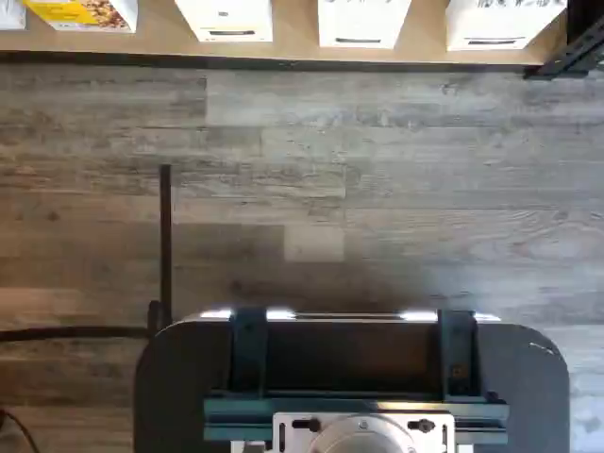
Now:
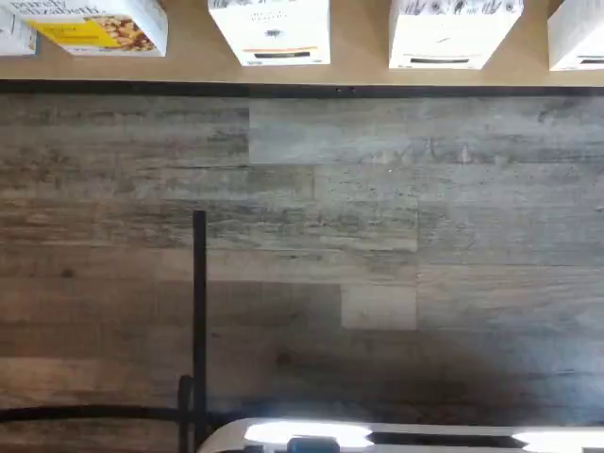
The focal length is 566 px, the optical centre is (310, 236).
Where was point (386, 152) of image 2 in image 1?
[320, 116]
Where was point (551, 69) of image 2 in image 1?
[448, 49]
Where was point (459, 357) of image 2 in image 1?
[378, 283]
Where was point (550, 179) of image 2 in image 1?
[451, 140]
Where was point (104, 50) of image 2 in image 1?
[84, 26]
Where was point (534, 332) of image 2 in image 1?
[437, 262]
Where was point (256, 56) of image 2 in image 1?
[210, 33]
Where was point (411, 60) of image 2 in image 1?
[336, 40]
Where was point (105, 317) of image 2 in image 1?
[85, 253]
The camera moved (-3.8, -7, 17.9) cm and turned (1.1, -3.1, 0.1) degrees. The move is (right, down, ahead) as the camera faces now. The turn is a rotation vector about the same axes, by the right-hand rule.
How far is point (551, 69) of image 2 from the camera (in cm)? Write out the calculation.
In image 1: (448, 49)
Lens distortion: small
With the camera's turn undone = (448, 49) rotated by (-1.1, 3.1, -0.1) degrees = (480, 58)
Parallax in x = 480 - 551 = -71 px
Pixels from centre = 480 - 310 = 170 px
Depth = (focal length * move right - pixels from centre * move ahead) / parallax = (566 * (-3.8) - 170 * 17.9) / (-71) = (-2150.8 - 3043) / (-71) = -5193.8 / (-71) = 73.2 cm
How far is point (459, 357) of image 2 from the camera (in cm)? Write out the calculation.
In image 1: (378, 283)
Lens distortion: small
With the camera's turn undone = (378, 283) rotated by (-1.1, 3.1, -0.1) degrees = (410, 294)
Parallax in y = 294 - 357 = -63 px
Pixels from centre = 294 - 236 = 58 px
Depth = (focal length * move down - pixels from centre * move ahead) / parallax = (566 * (-7) - 58 * 17.9) / (-63) = (-3962 - 1038.2) / (-63) = -5000.2 / (-63) = 79.4 cm
